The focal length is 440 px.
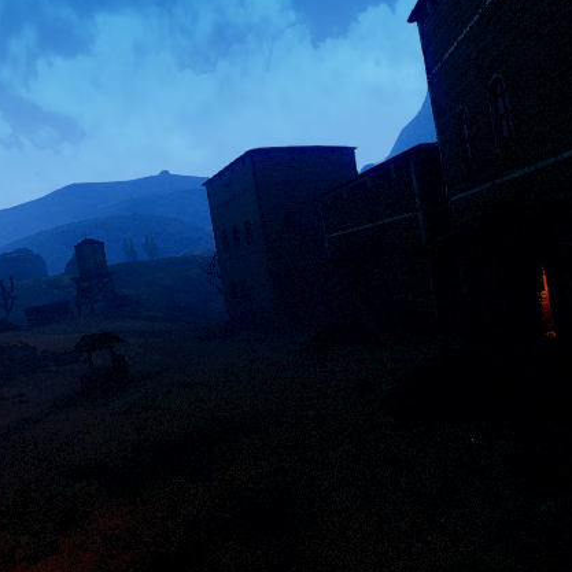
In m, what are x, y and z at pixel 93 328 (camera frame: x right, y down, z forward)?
(-14.53, 3.17, 32.07)

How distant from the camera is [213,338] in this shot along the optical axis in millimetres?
27452

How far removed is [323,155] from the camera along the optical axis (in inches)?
1150

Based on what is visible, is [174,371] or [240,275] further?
[240,275]

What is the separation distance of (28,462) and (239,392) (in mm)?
6156

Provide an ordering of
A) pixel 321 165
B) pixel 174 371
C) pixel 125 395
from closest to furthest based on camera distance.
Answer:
1. pixel 125 395
2. pixel 174 371
3. pixel 321 165

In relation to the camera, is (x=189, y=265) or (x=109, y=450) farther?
(x=189, y=265)

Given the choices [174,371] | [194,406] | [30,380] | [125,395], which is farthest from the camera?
[30,380]

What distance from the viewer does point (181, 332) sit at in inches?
1206

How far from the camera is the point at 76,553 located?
22.3ft

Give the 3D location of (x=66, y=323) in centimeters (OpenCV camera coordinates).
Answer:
(-1823, 303, 3505)

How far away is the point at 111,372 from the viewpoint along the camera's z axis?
57.0 feet

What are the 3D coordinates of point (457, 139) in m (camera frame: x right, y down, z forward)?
(4.97, -4.33, 13.17)

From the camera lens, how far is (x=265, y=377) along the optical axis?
15699mm

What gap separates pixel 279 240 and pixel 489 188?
16.4 m

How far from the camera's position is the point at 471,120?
1211cm

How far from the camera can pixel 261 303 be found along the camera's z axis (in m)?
28.6

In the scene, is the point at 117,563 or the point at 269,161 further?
the point at 269,161

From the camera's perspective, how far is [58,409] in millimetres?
15843

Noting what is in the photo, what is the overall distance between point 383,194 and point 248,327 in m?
15.6

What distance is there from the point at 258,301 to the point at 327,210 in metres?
8.57

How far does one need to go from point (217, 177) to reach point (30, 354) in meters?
16.8

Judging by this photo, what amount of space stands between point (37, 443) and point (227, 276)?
2127cm
